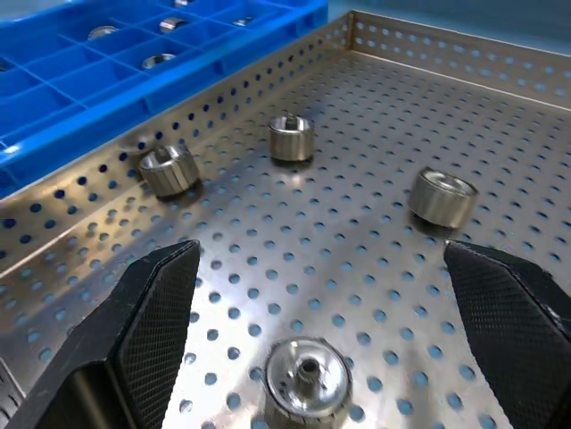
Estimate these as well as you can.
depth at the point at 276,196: 24.4 centimeters
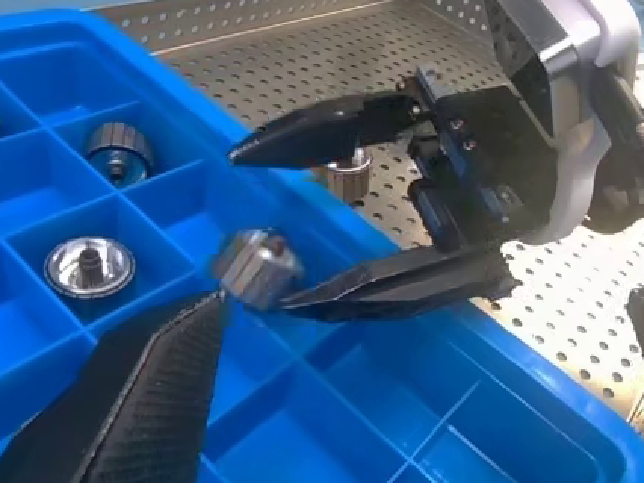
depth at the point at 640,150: 15.3 centimeters
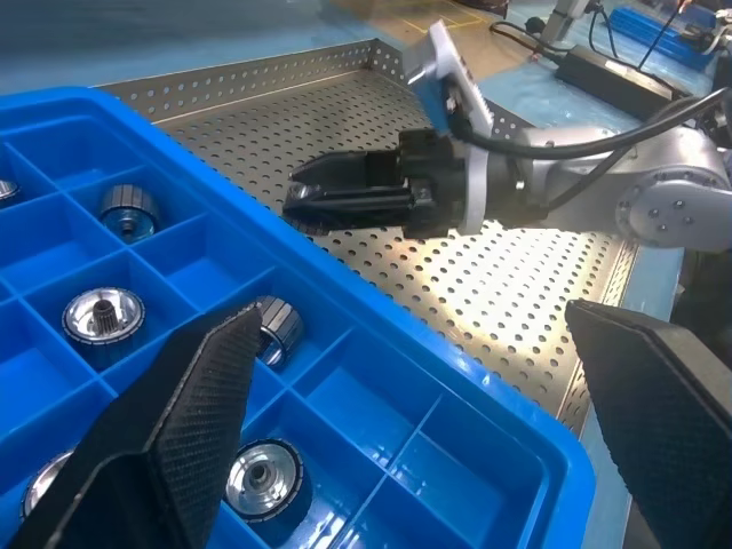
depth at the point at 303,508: 18.5 centimeters
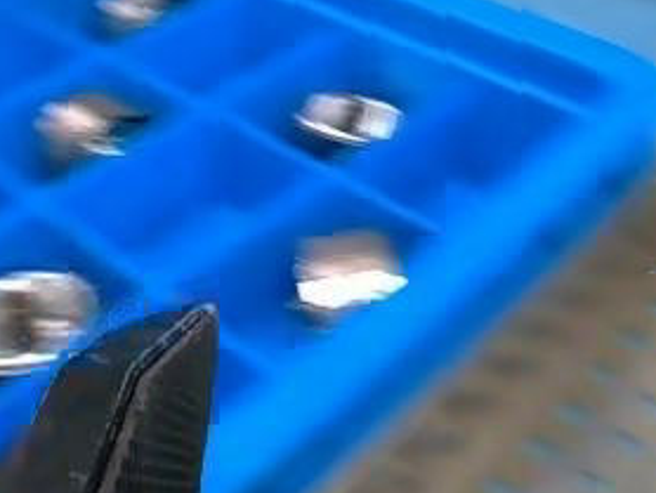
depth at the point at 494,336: 24.4 centimeters
